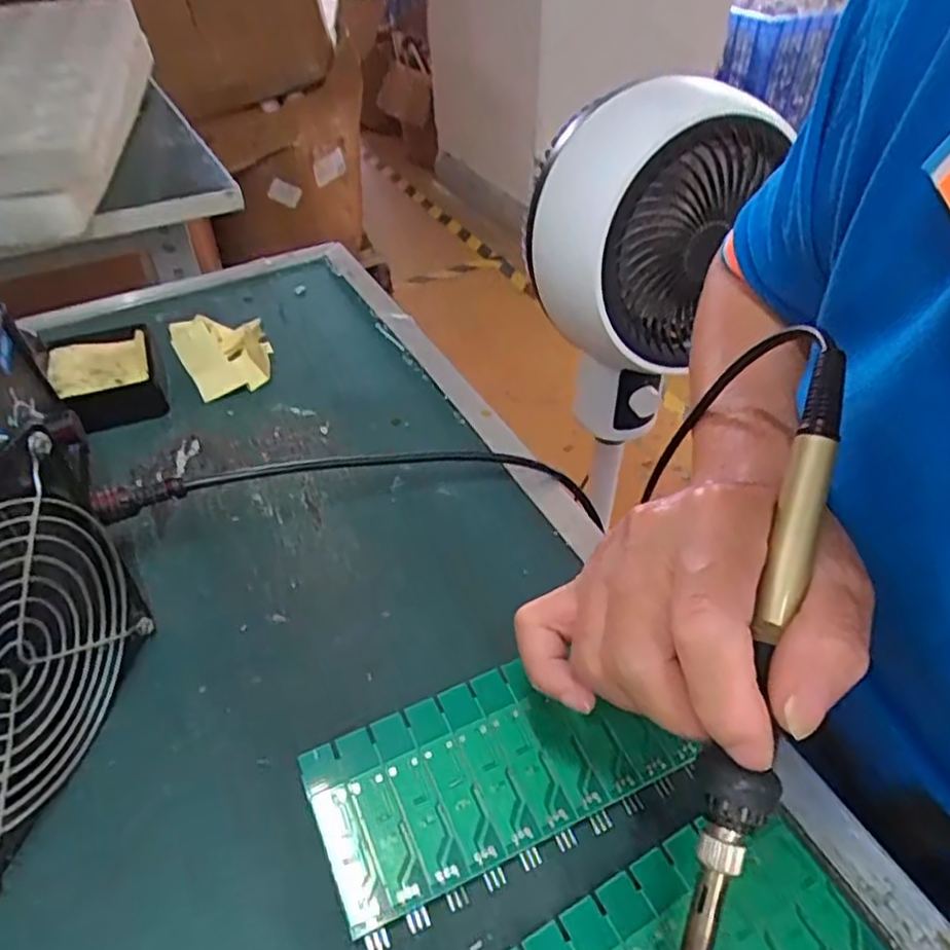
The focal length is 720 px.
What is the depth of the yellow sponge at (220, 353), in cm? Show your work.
Endpoints: (173, 350), (273, 350)
Real size ≈ 6.4 cm
Apparent size = 273 − 173 = 100 px
Depth = focal length × real size ÷ apparent size = 720 × 6.4 ÷ 100 = 46.1 cm
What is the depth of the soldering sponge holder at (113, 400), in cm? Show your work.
Endpoints: (95, 333), (123, 426)
Real size ≈ 5.9 cm
Apparent size = √((123 − 95)² + (426 − 333)²) = 97 px
Depth = focal length × real size ÷ apparent size = 720 × 5.9 ÷ 97 = 43.8 cm
